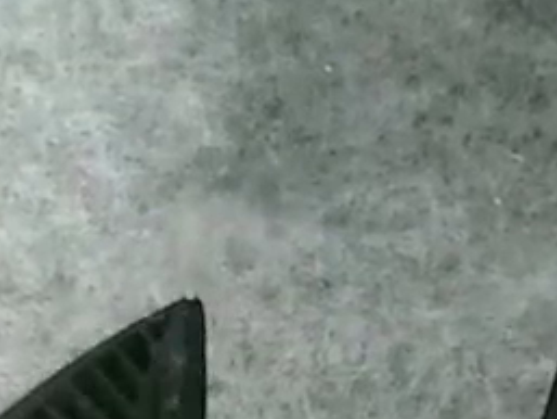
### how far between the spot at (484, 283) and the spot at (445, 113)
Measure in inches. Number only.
1.0

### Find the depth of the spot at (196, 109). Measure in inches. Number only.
5.3

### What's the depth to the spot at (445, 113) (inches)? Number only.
5.3

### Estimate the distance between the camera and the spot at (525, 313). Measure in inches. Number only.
5.7

